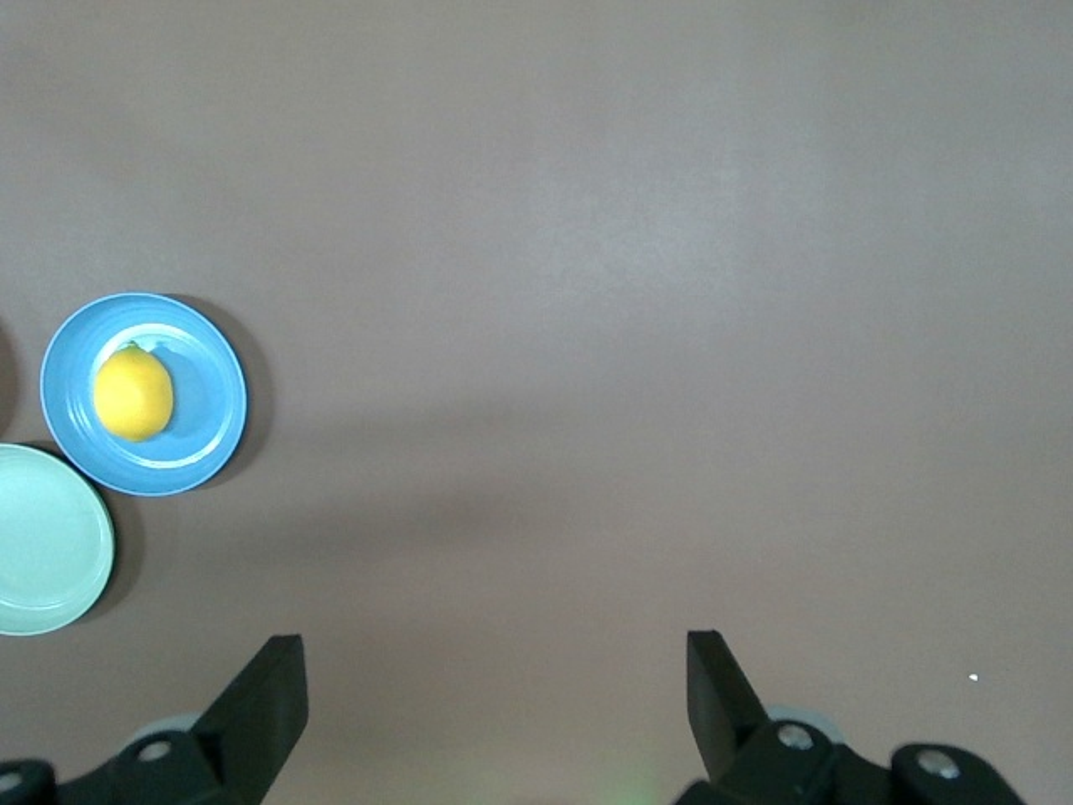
> If the image centre were the origin and the x-axis pointed right, would the lemon's x value be negative or positive?
negative
> Is a leftward sweep from the image centre the one that risks meeting the blue plate at (205, 423)?
yes
